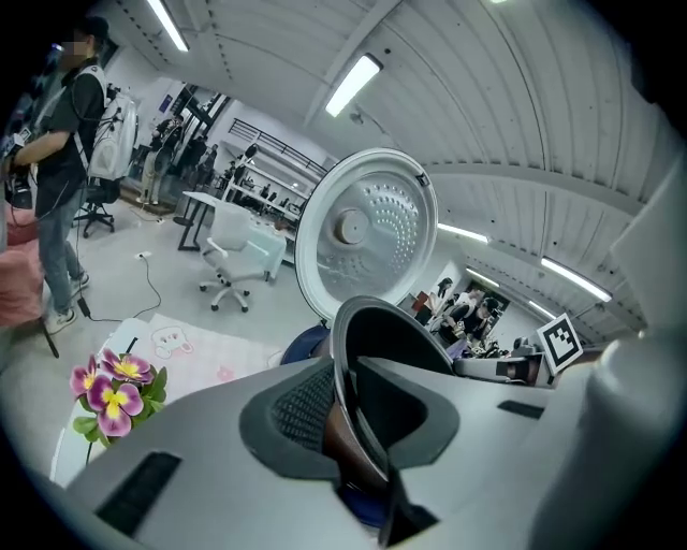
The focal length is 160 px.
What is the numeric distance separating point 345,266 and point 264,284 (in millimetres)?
2241

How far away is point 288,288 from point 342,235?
2445 mm

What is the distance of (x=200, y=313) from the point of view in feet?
3.68

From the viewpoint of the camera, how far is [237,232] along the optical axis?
4.726 feet

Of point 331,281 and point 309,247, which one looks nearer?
point 309,247

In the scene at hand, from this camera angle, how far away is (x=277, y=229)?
2365mm

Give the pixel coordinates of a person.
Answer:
(60, 161)

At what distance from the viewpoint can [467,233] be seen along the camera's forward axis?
2618 millimetres

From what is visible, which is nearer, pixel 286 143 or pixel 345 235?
pixel 345 235

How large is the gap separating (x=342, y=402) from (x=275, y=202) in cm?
344.8

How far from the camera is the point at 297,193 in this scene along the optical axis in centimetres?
279.0

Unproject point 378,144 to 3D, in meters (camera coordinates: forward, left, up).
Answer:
(2.350, -0.626, 2.356)

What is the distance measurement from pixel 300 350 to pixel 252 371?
0.24 m

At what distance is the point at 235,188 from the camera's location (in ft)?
7.74

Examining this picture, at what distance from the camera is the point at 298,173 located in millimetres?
2816

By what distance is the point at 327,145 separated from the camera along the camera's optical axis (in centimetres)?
281.8

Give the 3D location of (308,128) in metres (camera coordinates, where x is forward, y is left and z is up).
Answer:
(2.536, 0.682, 3.007)

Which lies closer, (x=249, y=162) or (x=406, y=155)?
(x=406, y=155)
